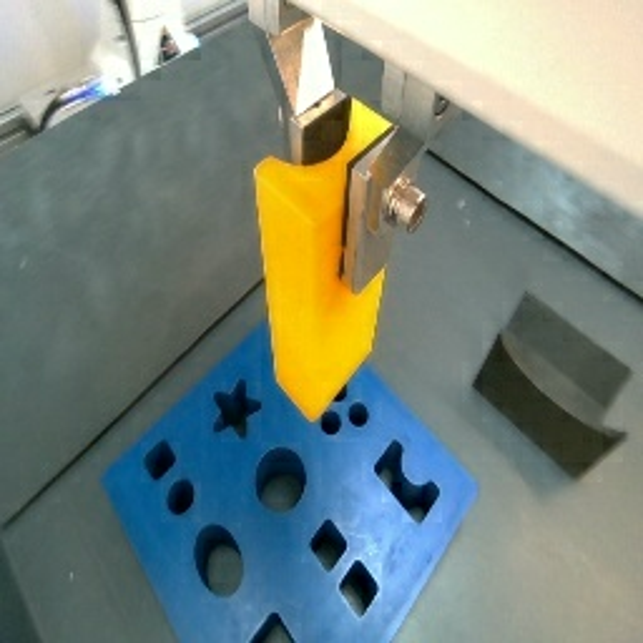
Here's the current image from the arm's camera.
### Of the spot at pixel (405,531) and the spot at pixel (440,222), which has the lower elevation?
spot at pixel (440,222)

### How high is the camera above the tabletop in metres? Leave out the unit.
0.374

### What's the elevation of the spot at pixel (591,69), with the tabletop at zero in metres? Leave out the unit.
0.345

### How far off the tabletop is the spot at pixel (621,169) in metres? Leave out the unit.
0.338

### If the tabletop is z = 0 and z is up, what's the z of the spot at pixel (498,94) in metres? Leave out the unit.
0.339

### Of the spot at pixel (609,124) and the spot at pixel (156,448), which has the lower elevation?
spot at pixel (156,448)

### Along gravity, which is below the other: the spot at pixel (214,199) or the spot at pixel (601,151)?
spot at pixel (214,199)

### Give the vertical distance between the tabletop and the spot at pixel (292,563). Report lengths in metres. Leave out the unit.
0.048

